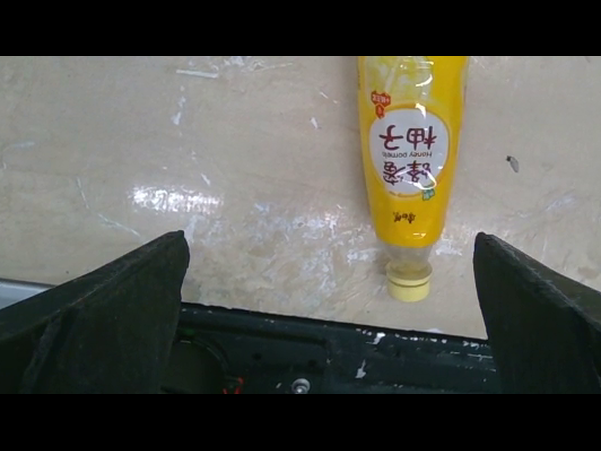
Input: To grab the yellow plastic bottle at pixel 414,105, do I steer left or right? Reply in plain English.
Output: To bring the tool in line with the yellow plastic bottle at pixel 414,105, nudge it right.
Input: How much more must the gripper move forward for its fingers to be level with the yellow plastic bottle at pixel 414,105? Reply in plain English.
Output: The fingertips would draw even with the yellow plastic bottle at pixel 414,105 after a forward move of 123 mm.
